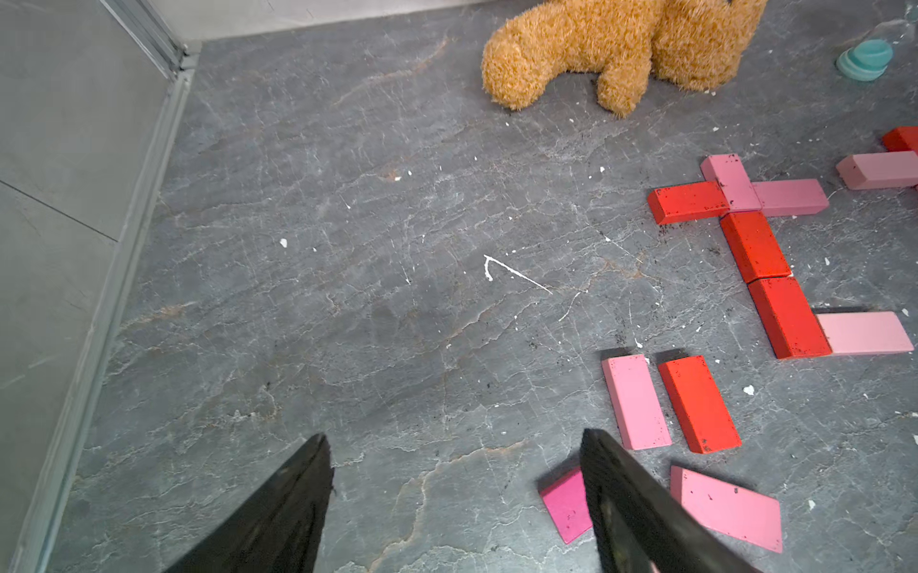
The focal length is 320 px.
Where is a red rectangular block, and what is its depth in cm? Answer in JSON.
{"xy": [699, 407], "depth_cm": 23.1}
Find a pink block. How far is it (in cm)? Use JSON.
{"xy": [642, 426], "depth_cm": 22.9}
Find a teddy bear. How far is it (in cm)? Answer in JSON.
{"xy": [683, 40], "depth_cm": 32.4}
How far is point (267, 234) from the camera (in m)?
0.32
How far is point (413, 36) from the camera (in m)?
0.42
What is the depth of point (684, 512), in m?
0.06
